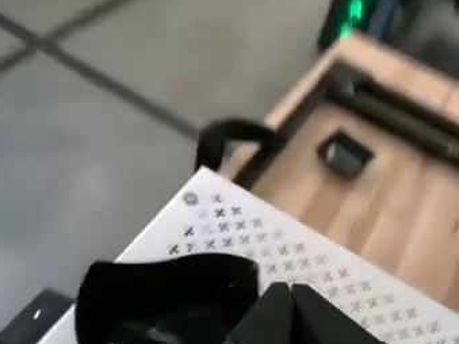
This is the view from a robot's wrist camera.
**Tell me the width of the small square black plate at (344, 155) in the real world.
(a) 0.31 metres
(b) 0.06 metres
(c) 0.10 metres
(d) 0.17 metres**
(b) 0.06 metres

